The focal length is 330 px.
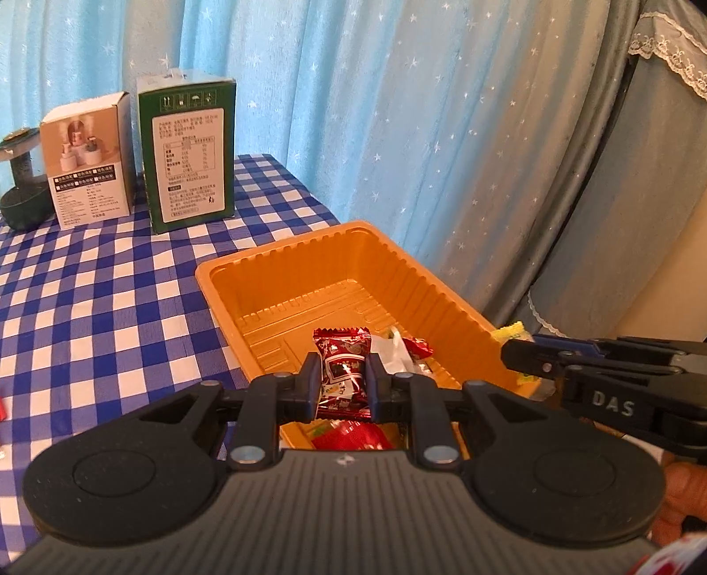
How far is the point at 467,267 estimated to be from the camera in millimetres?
1171

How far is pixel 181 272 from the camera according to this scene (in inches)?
14.09

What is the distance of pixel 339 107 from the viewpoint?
0.689 m

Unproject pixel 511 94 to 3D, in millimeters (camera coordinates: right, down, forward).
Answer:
(488, -543, 769)

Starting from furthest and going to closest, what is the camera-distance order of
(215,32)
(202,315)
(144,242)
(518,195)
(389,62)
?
1. (518,195)
2. (389,62)
3. (215,32)
4. (144,242)
5. (202,315)

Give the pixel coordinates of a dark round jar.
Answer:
[20,185]

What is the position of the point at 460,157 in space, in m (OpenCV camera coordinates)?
(0.338, -0.358, 0.877)

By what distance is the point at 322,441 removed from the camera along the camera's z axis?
0.724 feet

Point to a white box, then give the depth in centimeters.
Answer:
(86, 162), 34.4 centimeters

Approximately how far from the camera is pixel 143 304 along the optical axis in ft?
1.022

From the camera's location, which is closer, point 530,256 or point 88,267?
point 88,267

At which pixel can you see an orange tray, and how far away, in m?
[282, 266], 0.335 m

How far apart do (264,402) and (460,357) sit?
26.6 centimetres

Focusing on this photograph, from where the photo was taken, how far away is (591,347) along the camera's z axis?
5.90 inches

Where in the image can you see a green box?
(187, 153)

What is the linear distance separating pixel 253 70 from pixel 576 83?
880 millimetres

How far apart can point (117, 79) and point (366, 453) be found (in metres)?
0.849

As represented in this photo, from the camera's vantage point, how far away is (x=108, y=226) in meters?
0.401

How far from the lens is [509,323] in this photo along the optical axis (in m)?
1.210

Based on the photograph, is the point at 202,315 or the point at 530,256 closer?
the point at 202,315

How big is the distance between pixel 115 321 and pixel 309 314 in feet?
0.703

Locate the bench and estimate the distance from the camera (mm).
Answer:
(101, 283), 317 mm
